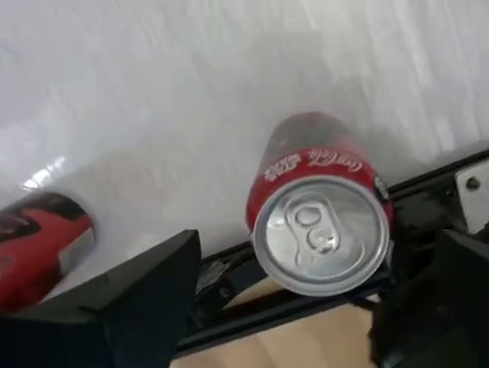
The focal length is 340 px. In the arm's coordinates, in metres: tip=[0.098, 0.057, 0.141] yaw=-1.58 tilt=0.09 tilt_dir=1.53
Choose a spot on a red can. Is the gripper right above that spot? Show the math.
Red can: pixel (320, 221)
Where the gripper would land: (322, 212)
Gap right in the image ~ -0.001 m
Gap up in the image ~ -0.003 m
Image right, in the arm's axes = (cos(yaw), sin(yaw)) = (cos(-1.58), sin(-1.58)) = (-0.009, -1.000)
Image up, in the arm's axes = (-sin(yaw), cos(yaw)) = (1.000, -0.009)
Move = gap right * image right + gap up * image up = -0.001 * (-0.009, -1.000) + (-0.003) * (1.000, -0.009) = (-0.003, 0.001) m
Target = tip + move = (0.098, 0.057) + (-0.003, 0.001) = (0.095, 0.058) m
Length of the move = sqrt((-0.003)**2 + 0.001**2) = 0.003 m
Lined up (within 0.02 m)? 0.003 < 0.02, so yes
